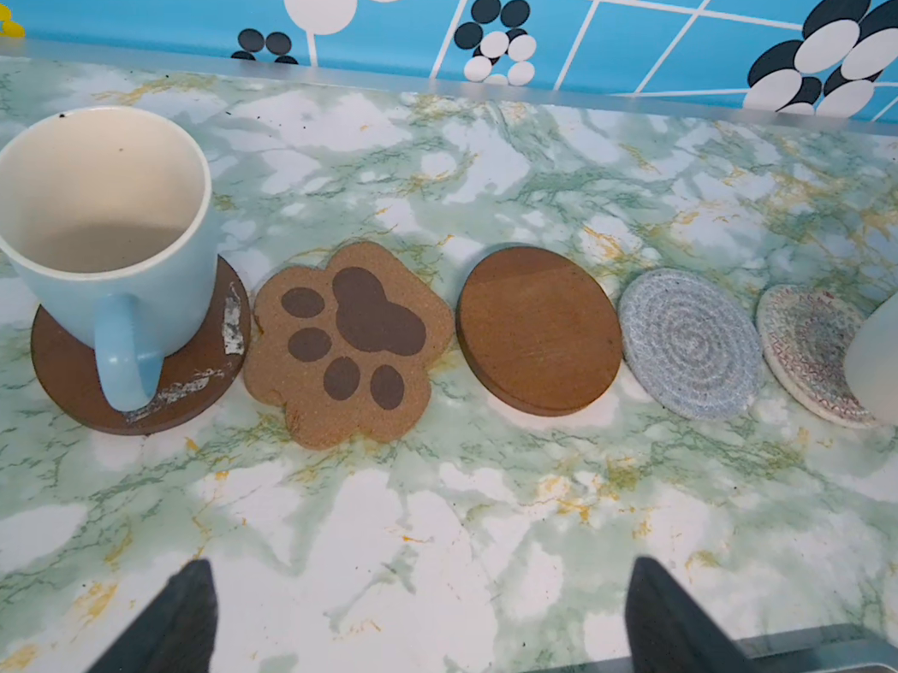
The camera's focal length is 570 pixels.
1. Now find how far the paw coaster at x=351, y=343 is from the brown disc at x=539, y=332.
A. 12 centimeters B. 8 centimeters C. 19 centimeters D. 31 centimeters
A
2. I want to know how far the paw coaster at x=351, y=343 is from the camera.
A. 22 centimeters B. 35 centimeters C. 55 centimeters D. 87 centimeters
B
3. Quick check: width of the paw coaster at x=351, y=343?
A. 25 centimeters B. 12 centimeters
B
